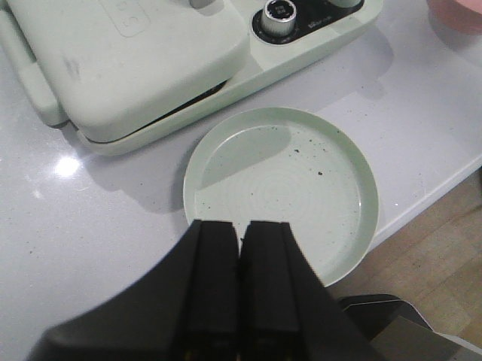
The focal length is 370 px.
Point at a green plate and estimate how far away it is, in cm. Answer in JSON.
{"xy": [279, 165], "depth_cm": 37.7}
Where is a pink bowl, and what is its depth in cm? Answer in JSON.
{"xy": [461, 15], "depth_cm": 44.5}
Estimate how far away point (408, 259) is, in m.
1.121
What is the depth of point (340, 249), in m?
0.346
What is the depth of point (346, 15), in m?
0.391
